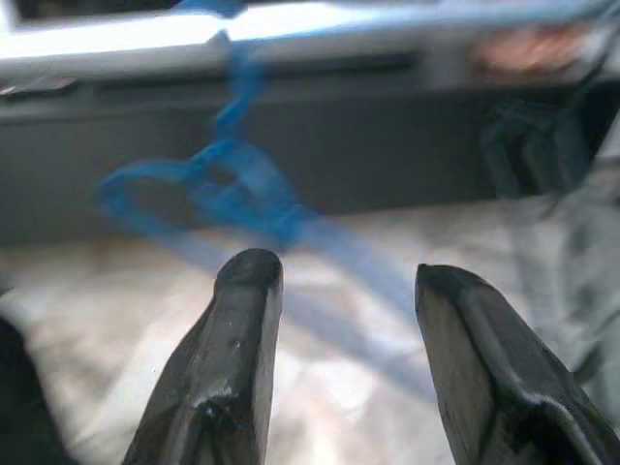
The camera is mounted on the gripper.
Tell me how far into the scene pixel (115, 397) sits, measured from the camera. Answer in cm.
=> 89 cm
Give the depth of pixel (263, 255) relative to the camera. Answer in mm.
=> 97 mm
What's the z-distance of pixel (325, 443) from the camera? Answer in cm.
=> 84 cm
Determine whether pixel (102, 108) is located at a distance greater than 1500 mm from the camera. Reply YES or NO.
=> NO
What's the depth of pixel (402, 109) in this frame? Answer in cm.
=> 88 cm
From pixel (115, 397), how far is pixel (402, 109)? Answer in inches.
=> 37 in
